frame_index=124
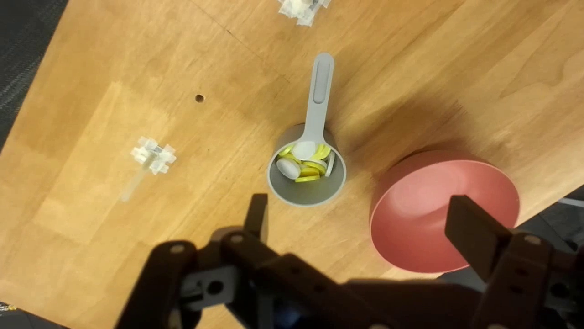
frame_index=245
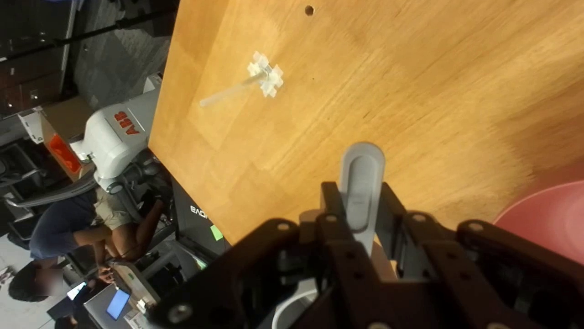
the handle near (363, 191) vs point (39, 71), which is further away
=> point (39, 71)
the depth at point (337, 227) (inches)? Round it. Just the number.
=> 5
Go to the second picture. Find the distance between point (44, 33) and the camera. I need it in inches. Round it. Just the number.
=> 80
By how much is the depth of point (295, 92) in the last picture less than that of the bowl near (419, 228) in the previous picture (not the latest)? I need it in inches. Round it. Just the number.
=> 3
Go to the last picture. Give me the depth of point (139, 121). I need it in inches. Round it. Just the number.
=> 63
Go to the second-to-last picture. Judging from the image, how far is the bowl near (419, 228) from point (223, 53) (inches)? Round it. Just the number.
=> 13
